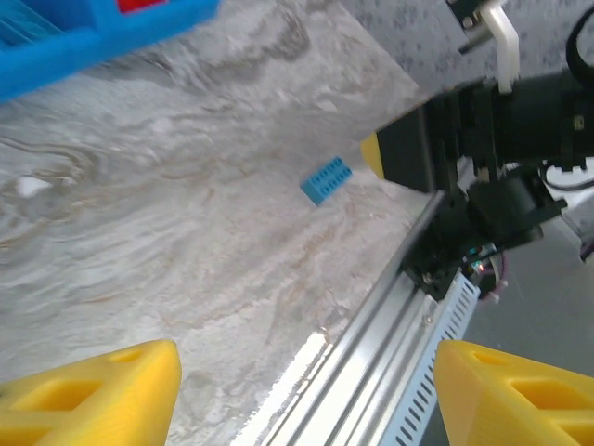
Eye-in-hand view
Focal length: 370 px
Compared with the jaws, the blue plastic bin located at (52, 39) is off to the left.
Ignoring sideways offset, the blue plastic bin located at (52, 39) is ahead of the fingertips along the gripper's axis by 26.5 cm.
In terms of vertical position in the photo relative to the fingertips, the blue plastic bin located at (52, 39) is further up.
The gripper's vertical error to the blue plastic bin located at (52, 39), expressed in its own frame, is 8.1 cm up.
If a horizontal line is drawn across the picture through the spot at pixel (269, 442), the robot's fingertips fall above it.
